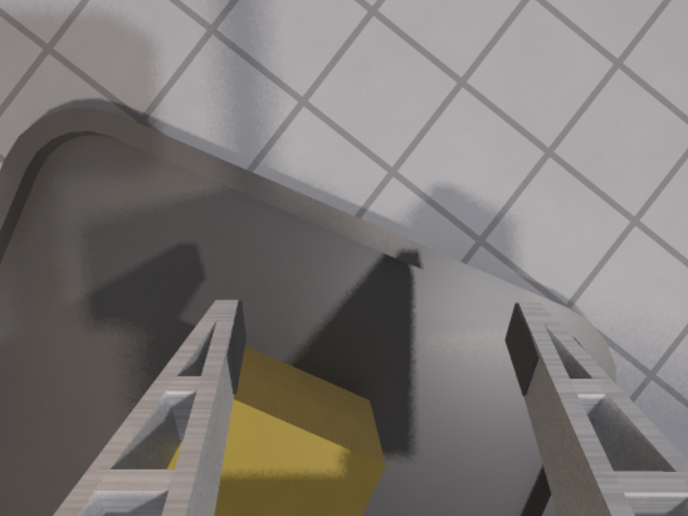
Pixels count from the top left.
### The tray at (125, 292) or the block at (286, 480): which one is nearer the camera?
The block.

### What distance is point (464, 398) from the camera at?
Roughly 19.0 centimeters.

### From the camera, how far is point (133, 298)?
Roughly 18.4 centimeters.

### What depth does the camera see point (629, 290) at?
Roughly 19.2 centimeters.

